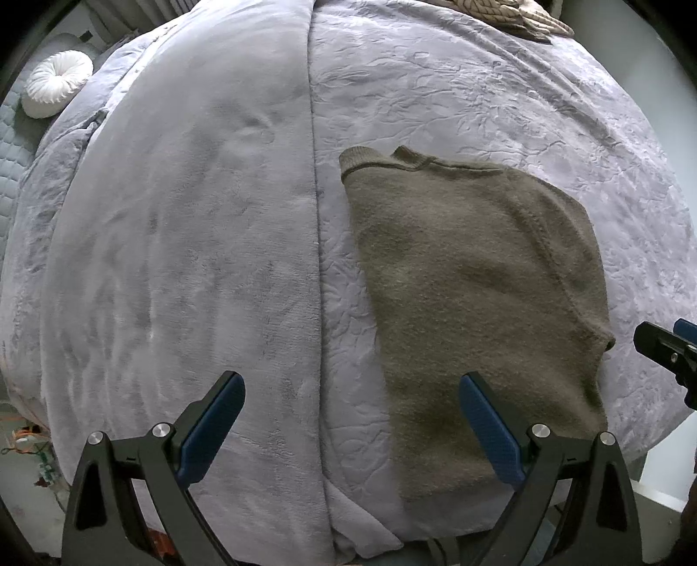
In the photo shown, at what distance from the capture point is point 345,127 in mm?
256

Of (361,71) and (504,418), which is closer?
(504,418)

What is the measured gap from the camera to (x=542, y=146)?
0.757 feet

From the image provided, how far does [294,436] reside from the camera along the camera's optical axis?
179 mm

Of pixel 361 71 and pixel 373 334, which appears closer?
pixel 373 334

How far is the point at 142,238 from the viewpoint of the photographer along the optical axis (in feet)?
0.730

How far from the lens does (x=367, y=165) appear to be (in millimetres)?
208

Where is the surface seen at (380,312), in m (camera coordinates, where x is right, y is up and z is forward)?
(0.021, -0.013, 0.188)

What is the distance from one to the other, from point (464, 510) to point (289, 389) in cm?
18.9

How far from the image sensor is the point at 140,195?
230mm

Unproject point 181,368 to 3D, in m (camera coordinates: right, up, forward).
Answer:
(-0.148, -0.065, 0.196)

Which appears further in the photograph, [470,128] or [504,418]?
[470,128]

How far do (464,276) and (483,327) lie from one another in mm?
38

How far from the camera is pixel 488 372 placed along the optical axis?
16.0cm

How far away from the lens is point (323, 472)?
7.20 inches

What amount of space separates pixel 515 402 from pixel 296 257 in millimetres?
205

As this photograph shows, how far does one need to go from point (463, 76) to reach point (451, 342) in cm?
34.5

